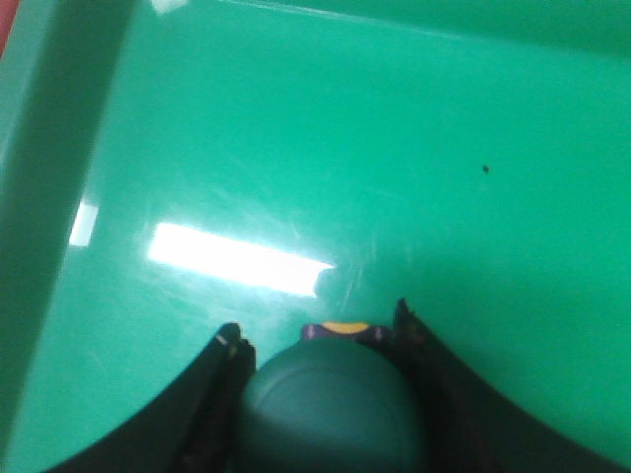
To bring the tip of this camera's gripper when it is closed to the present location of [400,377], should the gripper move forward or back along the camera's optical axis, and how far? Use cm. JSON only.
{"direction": "back", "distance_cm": 2.0}

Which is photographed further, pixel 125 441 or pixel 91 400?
pixel 91 400

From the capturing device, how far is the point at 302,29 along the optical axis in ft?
0.61

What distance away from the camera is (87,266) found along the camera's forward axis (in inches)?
7.18

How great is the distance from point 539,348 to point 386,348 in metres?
0.08

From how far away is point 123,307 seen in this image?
0.587 ft

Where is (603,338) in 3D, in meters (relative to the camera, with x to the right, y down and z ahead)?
(0.096, 0.037, 0.161)

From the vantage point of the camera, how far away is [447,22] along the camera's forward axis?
6.84 inches

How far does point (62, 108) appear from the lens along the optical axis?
0.18 meters

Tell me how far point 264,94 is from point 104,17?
66 mm

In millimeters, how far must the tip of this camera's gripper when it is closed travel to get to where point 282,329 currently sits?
59

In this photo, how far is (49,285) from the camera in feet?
0.58

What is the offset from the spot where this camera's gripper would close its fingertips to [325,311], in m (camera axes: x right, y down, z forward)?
(0.002, -0.001, 0.056)

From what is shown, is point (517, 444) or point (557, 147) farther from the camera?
point (557, 147)

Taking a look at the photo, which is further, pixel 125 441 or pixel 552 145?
pixel 552 145

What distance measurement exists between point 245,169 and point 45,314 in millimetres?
88

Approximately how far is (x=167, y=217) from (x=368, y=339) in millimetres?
99

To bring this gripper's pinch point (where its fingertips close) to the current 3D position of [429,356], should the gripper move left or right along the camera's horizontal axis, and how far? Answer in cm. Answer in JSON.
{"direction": "right", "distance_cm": 1.9}

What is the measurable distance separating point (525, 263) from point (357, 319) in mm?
60

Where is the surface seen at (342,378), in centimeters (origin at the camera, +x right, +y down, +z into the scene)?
(0.6, 3.0, 9.3)

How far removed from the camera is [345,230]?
0.576 feet

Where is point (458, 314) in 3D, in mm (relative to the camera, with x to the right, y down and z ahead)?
(50, 31, 167)

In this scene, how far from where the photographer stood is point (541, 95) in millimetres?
174

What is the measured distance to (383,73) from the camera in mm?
181

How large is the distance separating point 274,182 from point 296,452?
0.354 ft
